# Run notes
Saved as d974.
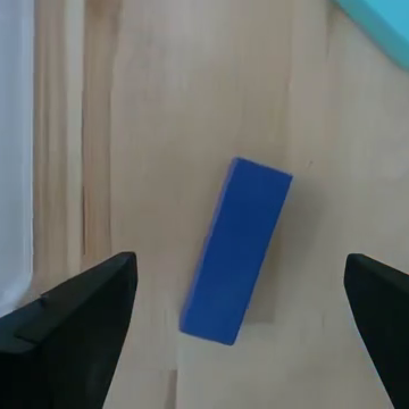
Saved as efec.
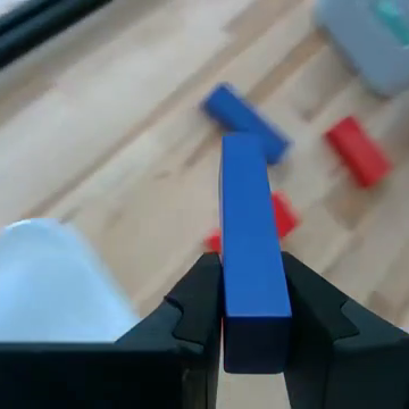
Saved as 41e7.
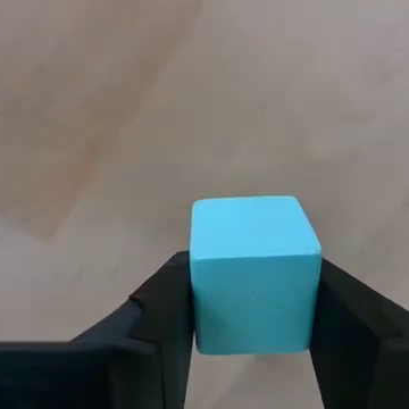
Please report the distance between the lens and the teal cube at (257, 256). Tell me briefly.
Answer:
80 millimeters, roughly.
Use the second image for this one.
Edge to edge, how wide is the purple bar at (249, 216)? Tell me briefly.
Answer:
Just about 14 millimeters.
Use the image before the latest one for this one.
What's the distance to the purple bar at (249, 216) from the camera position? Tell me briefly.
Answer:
Looks like 99 millimeters.
